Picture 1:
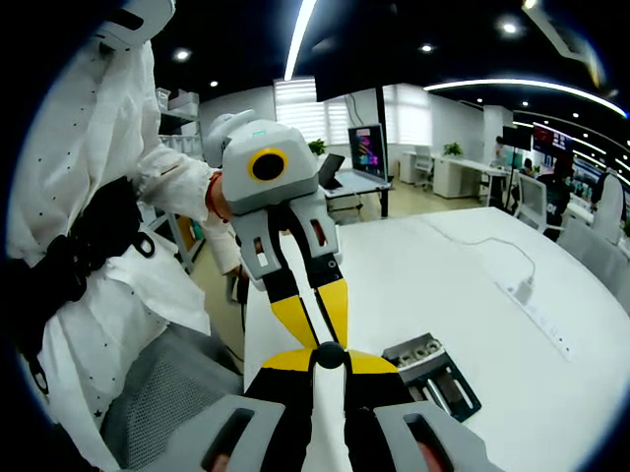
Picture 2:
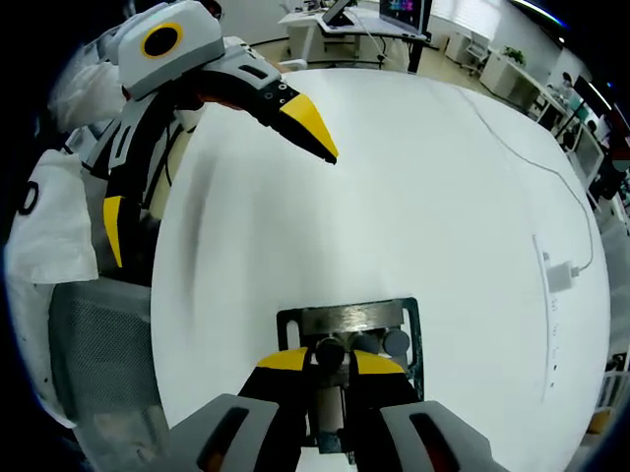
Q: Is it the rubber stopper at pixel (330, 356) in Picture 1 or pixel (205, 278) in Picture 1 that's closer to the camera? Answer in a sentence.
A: Pretty sure it's the rubber stopper at pixel (330, 356) in Picture 1.
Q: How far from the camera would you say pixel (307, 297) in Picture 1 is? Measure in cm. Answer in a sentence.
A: I'd say 42.2 cm.
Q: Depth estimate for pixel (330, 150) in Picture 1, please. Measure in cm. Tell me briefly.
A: About 412.5 cm from the camera.
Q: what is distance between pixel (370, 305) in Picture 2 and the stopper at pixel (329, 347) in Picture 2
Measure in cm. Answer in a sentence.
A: That's roughly 5.5 cm.
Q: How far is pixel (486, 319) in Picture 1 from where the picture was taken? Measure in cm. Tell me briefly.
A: About 30.0 cm.
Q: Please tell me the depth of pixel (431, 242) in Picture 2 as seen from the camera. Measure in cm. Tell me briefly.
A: About 21.2 cm.
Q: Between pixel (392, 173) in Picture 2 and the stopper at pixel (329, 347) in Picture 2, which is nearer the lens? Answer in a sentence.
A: It's the stopper at pixel (329, 347) in Picture 2.
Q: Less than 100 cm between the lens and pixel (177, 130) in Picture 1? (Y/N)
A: N
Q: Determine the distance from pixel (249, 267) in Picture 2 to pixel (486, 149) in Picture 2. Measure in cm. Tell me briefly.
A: approx 43.2 cm
